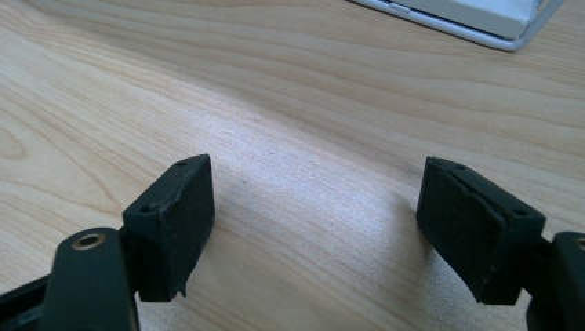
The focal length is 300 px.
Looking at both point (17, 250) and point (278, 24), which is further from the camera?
point (278, 24)

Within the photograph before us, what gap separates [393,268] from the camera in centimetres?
9.6

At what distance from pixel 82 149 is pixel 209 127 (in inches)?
1.95

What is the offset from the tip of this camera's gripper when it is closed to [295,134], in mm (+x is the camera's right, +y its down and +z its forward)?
(-7, -19, 8)

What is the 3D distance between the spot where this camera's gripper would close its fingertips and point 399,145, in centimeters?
3.7

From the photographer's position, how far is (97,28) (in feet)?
0.491

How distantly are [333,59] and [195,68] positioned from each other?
0.064 meters

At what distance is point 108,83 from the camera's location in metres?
0.132

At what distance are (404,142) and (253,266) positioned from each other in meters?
0.074

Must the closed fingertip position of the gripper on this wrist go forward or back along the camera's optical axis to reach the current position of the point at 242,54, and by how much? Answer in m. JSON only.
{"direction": "forward", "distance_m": 0.029}

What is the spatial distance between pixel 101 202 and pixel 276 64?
3.59 inches

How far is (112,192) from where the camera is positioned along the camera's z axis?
0.354ft

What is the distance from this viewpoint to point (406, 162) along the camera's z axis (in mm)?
115

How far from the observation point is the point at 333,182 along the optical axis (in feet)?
0.362

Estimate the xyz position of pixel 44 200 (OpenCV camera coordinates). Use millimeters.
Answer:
(-88, 13, 106)

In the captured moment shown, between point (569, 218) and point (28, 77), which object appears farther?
point (28, 77)

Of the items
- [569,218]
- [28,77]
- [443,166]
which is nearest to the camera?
[443,166]

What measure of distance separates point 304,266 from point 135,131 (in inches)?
3.34

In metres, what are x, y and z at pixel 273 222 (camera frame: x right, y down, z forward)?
(-0.006, 0.020, 0.103)

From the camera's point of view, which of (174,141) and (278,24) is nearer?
(174,141)

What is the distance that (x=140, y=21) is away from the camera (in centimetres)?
15.2

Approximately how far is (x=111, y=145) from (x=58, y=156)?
0.020 metres

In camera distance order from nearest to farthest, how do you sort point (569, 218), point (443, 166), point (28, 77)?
point (443, 166)
point (569, 218)
point (28, 77)

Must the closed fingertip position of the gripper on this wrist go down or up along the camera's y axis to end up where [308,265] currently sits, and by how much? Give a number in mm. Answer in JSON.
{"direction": "down", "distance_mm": 26}

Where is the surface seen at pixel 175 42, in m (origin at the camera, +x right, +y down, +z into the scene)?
(-0.056, -0.060, 0.145)

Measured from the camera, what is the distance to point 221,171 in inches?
4.42

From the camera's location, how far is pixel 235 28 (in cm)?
15.0
